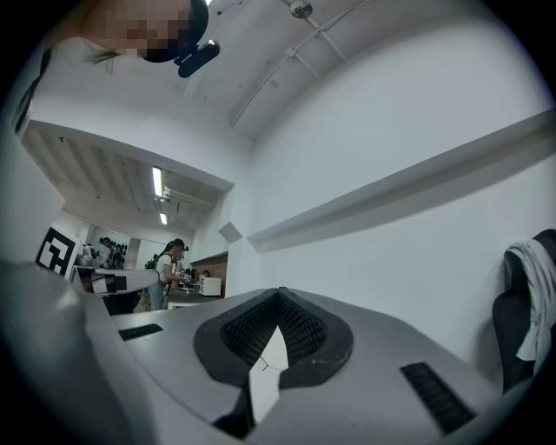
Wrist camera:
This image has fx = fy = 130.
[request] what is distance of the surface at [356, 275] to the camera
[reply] 60 cm
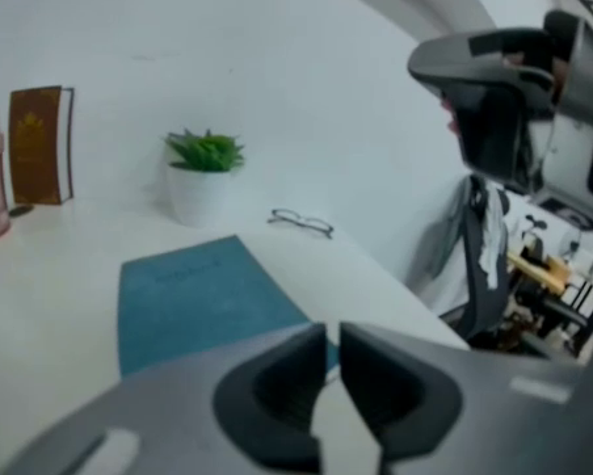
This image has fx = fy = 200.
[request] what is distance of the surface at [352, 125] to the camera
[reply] 42 cm
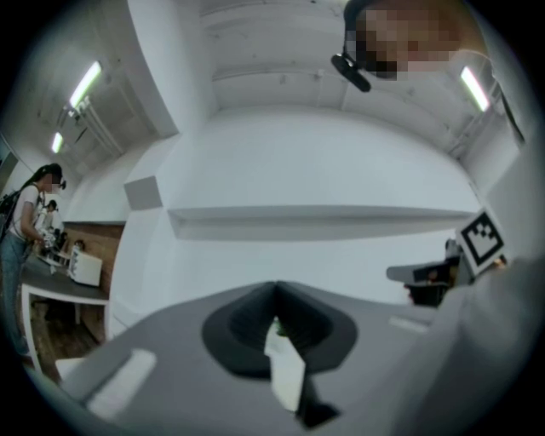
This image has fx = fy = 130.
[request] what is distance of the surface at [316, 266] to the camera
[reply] 67 cm
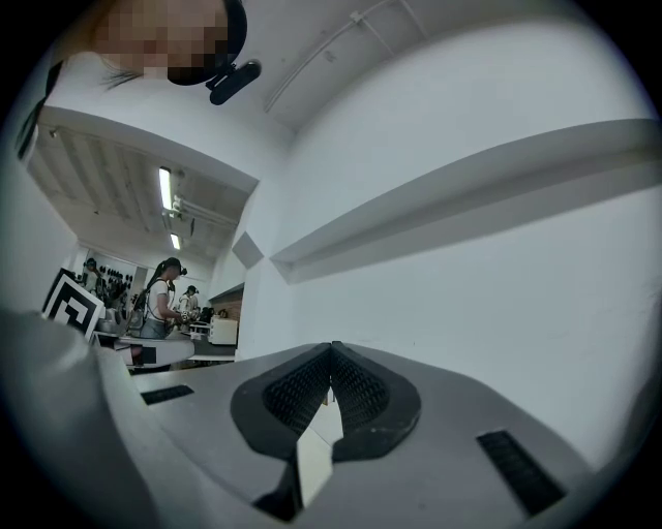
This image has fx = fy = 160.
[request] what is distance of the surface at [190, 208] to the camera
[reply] 230 cm
